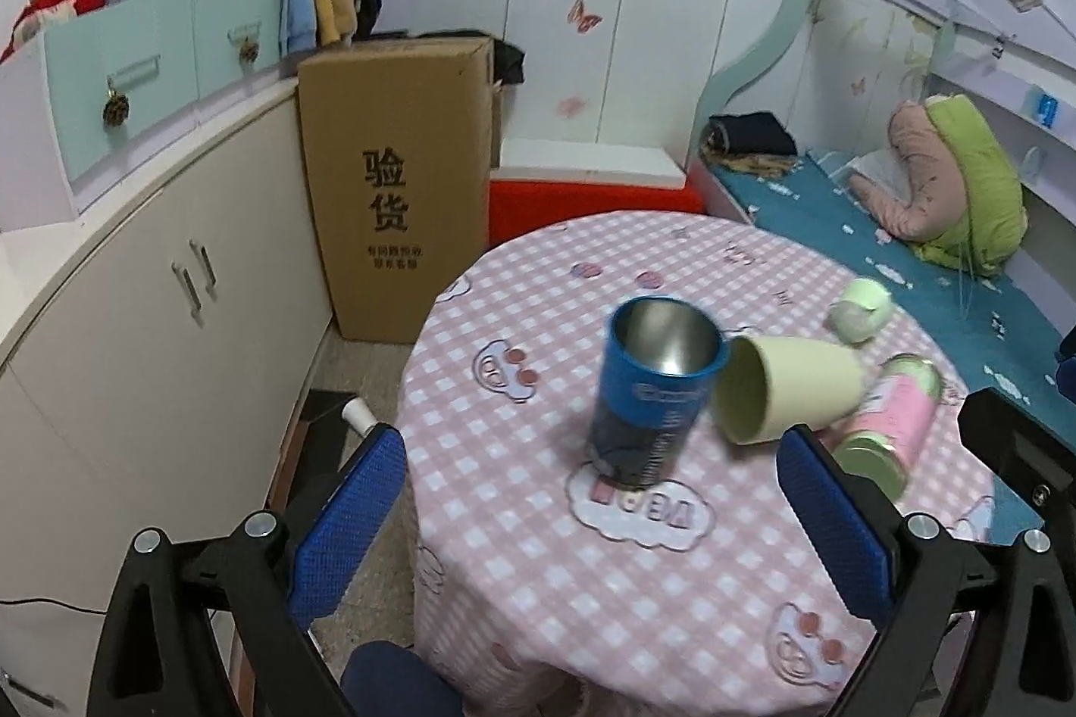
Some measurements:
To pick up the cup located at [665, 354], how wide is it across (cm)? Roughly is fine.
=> 6 centimetres
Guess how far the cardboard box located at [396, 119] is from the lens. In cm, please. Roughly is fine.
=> 93 centimetres
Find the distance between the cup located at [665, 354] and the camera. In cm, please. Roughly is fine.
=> 26 centimetres
